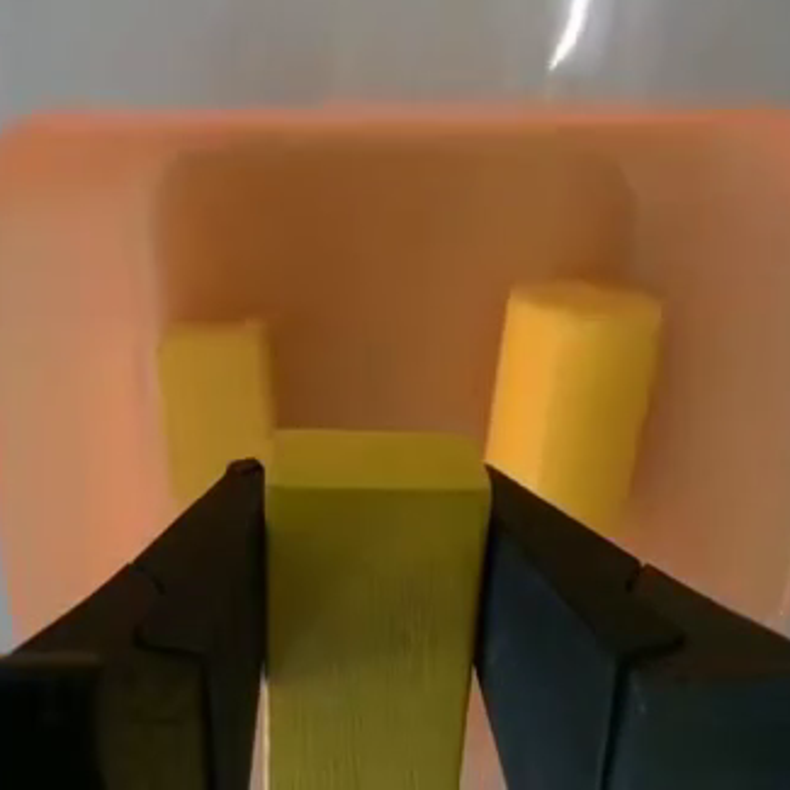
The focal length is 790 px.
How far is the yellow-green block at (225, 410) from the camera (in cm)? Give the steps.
Real span ≈ 2.4 cm
Opposite edges: (164, 415), (271, 408)
Span in pixels = √((271 − 164)² + (415 − 408)²) = 107 px
Depth = focal length × real span / span in pixels = 790 × 2.4 / 107 = 17.7 cm
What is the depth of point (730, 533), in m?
0.20
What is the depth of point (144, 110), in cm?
17.6
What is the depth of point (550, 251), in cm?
17.7
